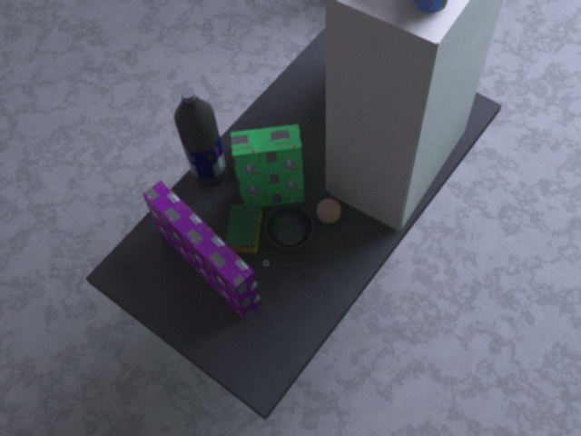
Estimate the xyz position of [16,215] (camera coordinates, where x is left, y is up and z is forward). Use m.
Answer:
(0.970, 0.008, 2.455)

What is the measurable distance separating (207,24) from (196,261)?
162.8 cm

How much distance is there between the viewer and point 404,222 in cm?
159.7

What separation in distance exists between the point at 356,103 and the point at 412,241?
1116mm

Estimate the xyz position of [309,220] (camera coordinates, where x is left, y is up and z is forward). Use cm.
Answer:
(-4.3, -0.5, 159.4)

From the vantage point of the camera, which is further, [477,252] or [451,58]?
[477,252]

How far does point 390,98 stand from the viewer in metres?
1.23

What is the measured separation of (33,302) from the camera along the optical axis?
229.3 centimetres

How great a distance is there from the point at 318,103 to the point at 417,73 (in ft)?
2.20

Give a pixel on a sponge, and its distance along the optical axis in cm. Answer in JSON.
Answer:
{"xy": [244, 228], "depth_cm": 158.0}

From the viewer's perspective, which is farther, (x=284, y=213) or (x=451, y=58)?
(x=284, y=213)

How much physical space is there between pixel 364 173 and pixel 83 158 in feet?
4.67

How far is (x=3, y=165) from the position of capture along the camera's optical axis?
2560 millimetres

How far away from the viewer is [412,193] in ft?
4.93

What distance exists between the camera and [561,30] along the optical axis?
2747 mm

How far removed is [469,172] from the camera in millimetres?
2456

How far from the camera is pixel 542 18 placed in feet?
9.12
